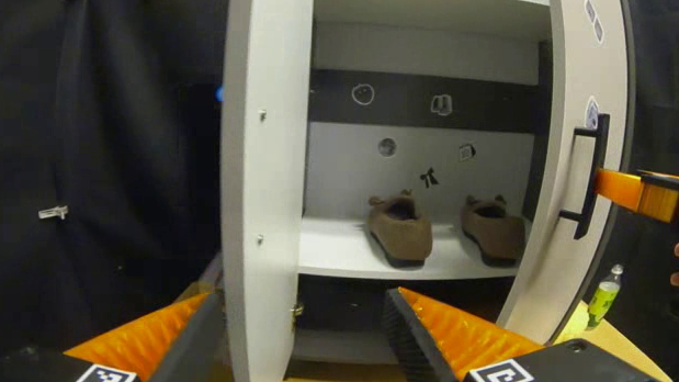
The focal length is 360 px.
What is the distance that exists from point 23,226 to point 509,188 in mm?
1194

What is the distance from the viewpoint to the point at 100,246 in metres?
0.90

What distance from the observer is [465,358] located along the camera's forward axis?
9.6 centimetres

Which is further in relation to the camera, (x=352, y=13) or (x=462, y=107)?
(x=462, y=107)

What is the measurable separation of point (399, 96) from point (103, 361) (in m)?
0.69

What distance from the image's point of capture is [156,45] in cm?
79.9

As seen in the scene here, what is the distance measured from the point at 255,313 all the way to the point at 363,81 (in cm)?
56.4

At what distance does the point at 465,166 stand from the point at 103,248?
1052mm

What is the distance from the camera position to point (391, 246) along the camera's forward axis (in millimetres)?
505

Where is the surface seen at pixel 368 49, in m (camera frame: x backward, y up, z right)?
(-0.654, 0.320, 0.063)

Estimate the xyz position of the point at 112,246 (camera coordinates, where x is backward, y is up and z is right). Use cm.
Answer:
(-92.0, -22.9, -69.0)

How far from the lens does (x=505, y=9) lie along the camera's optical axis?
1.442 ft

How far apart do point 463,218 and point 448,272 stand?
0.17 metres

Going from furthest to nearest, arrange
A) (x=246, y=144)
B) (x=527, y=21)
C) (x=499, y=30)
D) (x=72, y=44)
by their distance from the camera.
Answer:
(x=72, y=44) → (x=499, y=30) → (x=527, y=21) → (x=246, y=144)

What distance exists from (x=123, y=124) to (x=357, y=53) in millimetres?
676

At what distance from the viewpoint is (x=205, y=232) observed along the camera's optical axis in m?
0.99

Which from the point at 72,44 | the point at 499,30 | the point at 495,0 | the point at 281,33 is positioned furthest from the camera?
the point at 72,44

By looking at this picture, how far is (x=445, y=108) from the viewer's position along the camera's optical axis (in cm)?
69.1

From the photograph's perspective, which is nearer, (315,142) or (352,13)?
(352,13)

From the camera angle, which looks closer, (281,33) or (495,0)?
(281,33)

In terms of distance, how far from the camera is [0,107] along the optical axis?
19.93 inches

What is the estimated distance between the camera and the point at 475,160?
724mm

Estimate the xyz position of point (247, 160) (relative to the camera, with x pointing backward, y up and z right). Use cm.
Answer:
(-19.6, 1.9, -5.3)
